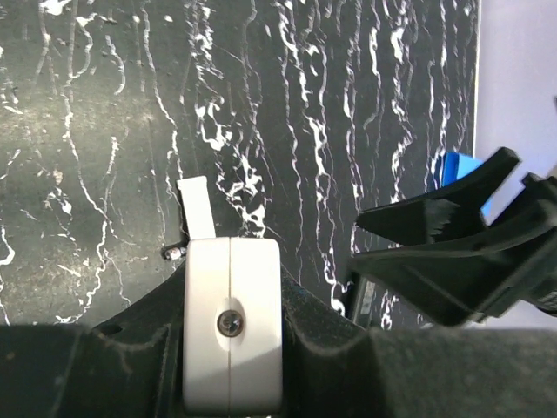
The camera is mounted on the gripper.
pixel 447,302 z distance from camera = 259 millimetres
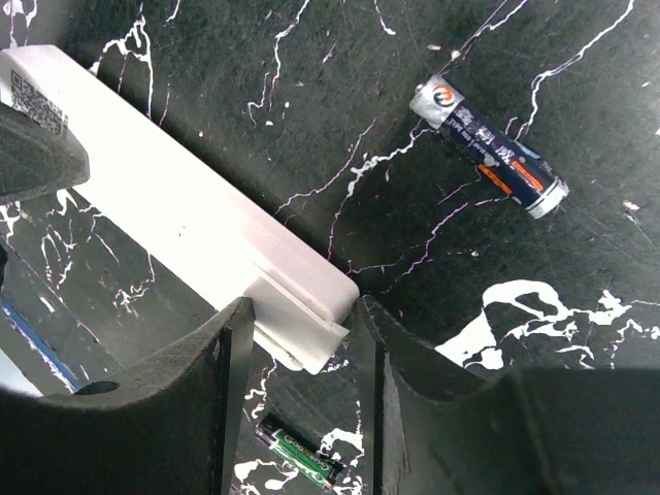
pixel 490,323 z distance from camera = 134 millimetres
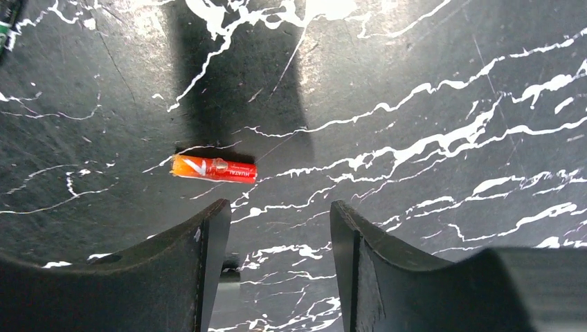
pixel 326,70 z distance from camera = 144 millimetres
